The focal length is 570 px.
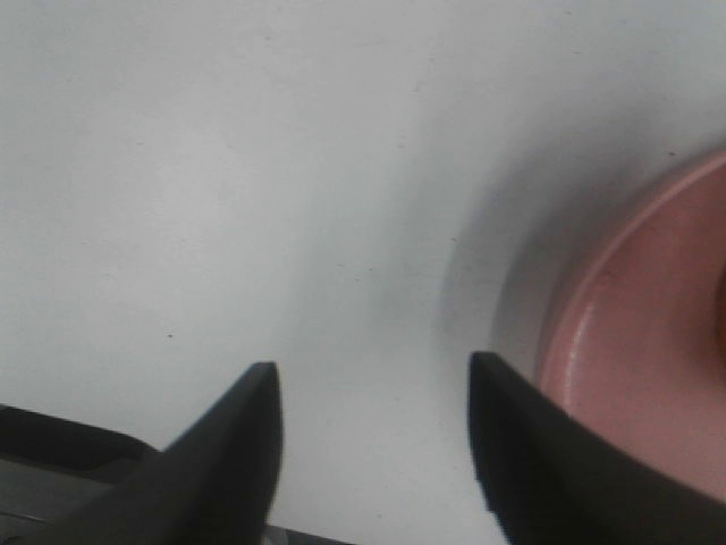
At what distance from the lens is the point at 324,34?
21.2 centimetres

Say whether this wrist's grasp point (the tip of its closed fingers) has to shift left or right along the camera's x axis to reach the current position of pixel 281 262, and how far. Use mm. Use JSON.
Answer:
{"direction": "left", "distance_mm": 32}

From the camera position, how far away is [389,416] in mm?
232

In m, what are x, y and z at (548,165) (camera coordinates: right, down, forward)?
(0.072, -0.033, 0.222)

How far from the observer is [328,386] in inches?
9.05

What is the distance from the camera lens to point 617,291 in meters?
0.224

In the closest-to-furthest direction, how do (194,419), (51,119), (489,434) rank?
1. (194,419)
2. (489,434)
3. (51,119)

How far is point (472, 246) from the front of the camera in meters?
0.224

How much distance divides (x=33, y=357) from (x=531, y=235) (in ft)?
0.663

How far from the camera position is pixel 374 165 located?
219 millimetres

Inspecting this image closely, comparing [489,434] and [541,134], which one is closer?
[489,434]

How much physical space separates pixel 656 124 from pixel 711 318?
0.079 metres

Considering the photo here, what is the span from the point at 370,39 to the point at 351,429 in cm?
15.4

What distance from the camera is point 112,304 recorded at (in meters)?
0.223

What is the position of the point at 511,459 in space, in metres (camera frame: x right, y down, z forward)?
(0.028, 0.039, 0.107)

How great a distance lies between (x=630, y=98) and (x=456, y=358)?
0.121m

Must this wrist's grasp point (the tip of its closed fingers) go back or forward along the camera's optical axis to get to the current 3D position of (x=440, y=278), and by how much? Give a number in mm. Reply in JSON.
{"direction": "forward", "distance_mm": 105}

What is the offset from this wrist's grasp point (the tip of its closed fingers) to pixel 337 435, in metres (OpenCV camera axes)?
(-0.011, 0.044, 0.112)

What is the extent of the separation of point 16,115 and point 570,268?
0.219 meters

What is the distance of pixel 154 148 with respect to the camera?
21.5cm

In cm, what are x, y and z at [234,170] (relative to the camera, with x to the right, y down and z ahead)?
(-4.9, -3.1, 21.7)

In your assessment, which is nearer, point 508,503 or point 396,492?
point 508,503

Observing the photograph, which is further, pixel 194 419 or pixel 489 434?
pixel 489 434

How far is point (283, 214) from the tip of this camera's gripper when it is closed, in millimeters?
114

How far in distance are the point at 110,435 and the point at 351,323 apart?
10.7cm

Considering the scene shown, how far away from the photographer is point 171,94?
8.34 inches

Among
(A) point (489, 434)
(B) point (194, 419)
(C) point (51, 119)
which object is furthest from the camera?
(C) point (51, 119)
